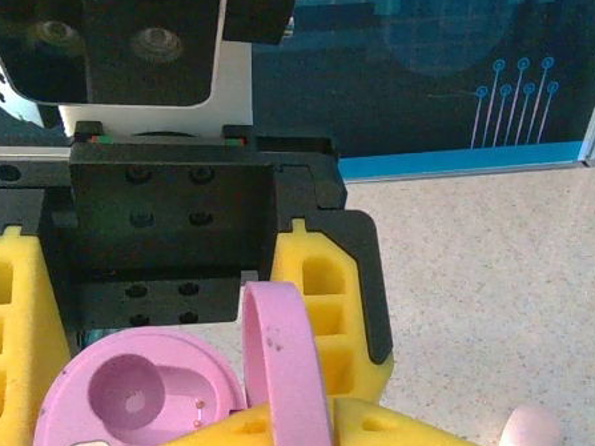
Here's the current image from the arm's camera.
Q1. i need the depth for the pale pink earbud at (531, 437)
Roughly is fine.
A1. Around 41 cm.

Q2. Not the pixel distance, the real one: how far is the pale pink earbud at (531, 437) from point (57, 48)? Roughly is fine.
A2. Approximately 44 cm.

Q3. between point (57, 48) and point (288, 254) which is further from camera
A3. It would be point (288, 254).

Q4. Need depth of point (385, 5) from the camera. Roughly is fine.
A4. It's roughly 69 cm from the lens.

